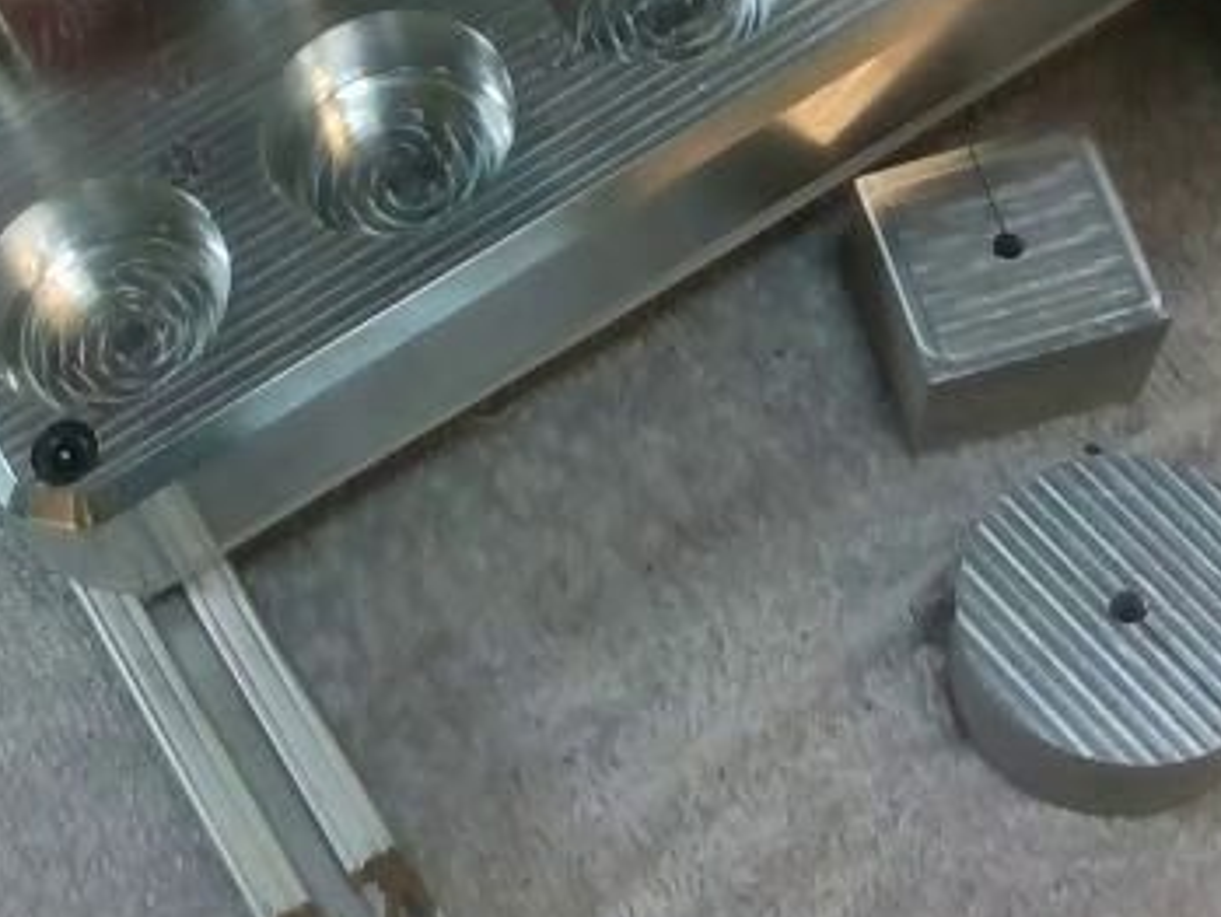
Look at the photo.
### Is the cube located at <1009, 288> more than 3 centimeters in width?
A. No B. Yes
B. Yes

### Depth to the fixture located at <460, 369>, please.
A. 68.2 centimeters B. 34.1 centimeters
B. 34.1 centimeters

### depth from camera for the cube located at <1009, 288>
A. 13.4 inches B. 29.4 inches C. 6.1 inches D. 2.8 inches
A. 13.4 inches

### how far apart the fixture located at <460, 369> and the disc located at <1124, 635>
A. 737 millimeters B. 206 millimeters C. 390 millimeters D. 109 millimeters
D. 109 millimeters

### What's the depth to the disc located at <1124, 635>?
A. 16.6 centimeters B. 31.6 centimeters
B. 31.6 centimeters

